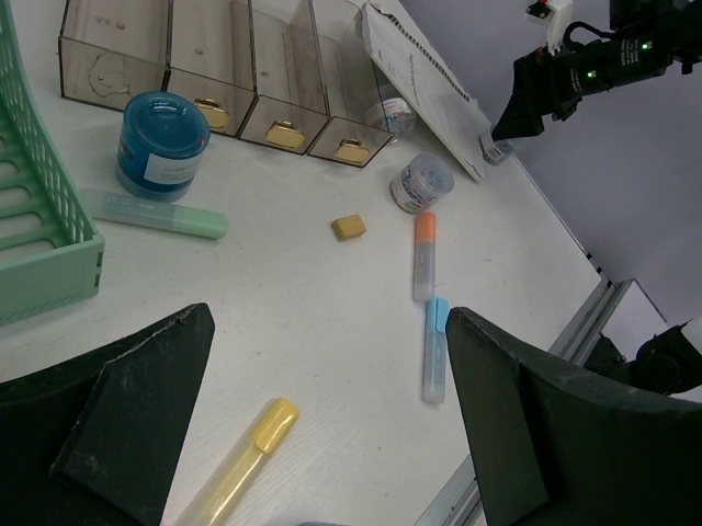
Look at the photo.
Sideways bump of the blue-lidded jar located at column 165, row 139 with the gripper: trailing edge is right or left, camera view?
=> right
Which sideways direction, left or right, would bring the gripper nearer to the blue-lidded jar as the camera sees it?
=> left
